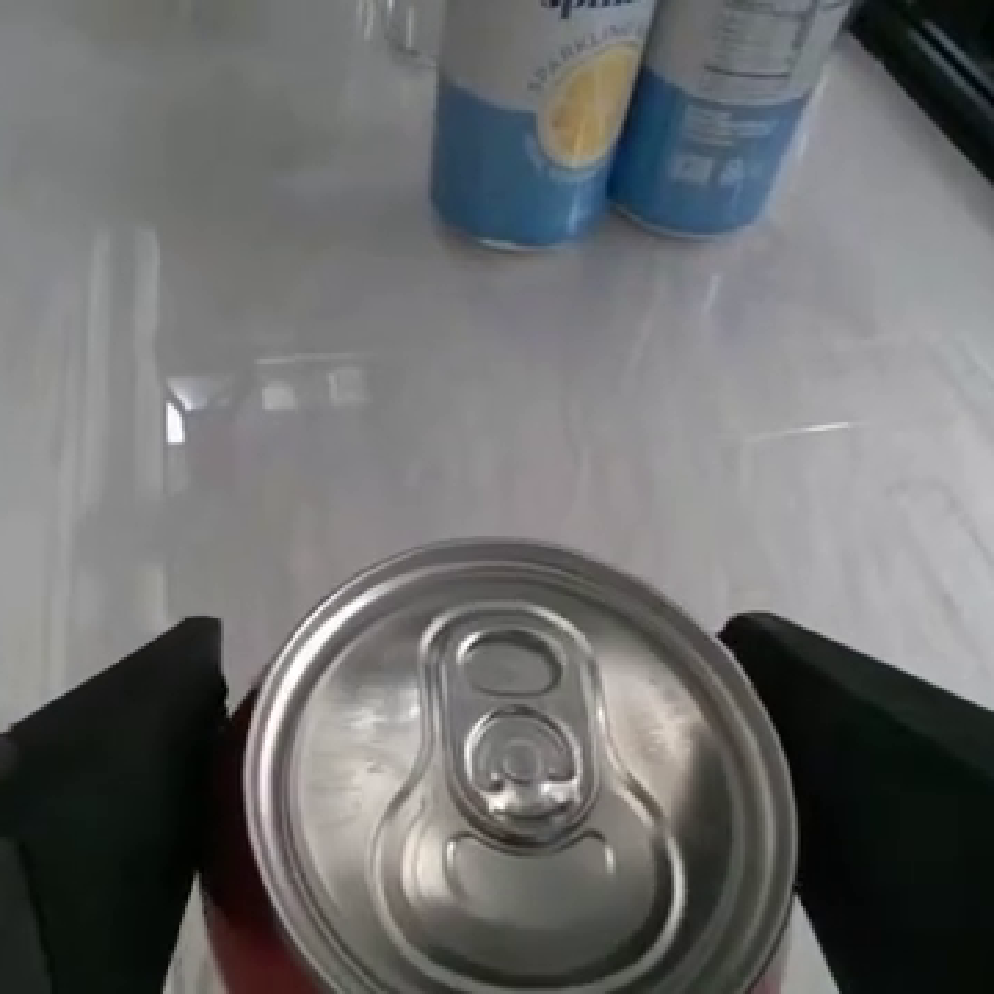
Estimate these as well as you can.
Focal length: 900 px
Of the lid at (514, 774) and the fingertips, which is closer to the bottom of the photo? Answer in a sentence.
The lid at (514, 774) is closer to the bottom edge than the fingertips.
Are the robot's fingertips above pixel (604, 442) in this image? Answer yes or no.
No.
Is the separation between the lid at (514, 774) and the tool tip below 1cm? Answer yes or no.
No.
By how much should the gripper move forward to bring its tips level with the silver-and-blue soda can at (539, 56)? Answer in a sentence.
The along-axis distance from the fingertips to the silver-and-blue soda can at (539, 56) works out to 18.9cm.
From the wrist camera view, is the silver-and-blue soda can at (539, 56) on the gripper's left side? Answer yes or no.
No.
